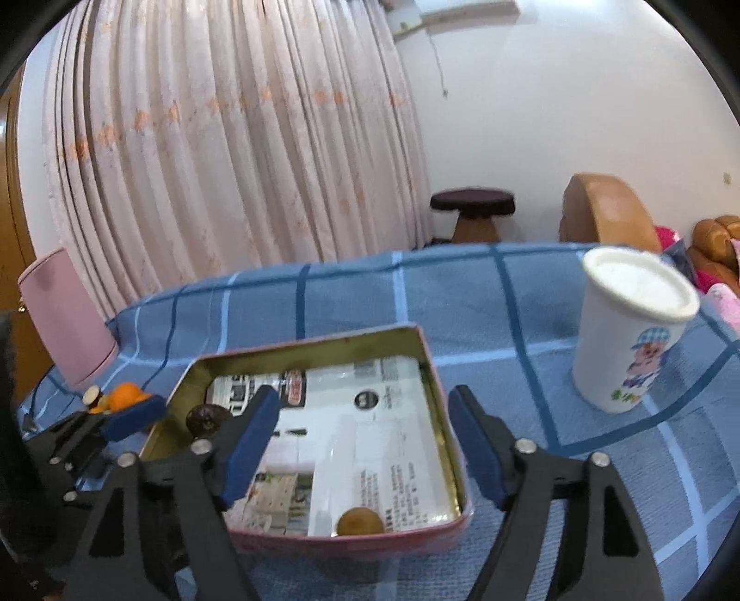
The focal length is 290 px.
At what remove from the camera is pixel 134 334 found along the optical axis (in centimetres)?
36.1

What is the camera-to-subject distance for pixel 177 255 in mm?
929

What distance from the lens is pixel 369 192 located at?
5.826 feet

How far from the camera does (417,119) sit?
77.85 inches

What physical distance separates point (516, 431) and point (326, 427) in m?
0.134

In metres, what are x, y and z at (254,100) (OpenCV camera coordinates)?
(-0.504, -1.022, 0.978)

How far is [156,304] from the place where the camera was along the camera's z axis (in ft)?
1.183

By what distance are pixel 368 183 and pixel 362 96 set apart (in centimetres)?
66.0

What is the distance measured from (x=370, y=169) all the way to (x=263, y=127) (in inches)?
34.72

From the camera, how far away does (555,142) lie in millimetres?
1461

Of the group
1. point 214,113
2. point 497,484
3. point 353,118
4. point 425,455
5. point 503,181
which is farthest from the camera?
point 503,181

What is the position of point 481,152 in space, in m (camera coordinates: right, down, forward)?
(0.983, -1.337, 1.885)

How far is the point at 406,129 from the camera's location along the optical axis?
188.0cm

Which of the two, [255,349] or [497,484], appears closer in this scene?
[497,484]

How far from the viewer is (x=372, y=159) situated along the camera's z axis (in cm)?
176.7

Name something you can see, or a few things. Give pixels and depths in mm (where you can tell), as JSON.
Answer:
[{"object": "tan fruit", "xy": [360, 521], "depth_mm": 111}, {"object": "dark fruit", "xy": [208, 420], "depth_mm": 177}, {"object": "white cup", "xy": [632, 331]}]

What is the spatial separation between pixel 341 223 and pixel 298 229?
0.349m

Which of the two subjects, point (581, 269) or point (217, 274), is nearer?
point (581, 269)
